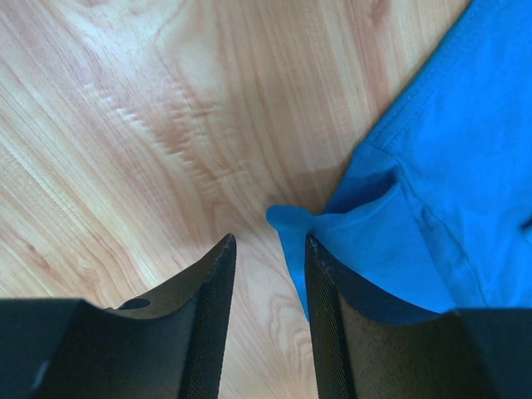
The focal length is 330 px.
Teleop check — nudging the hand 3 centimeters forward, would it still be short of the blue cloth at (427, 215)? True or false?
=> False
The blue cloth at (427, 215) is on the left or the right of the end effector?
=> Right
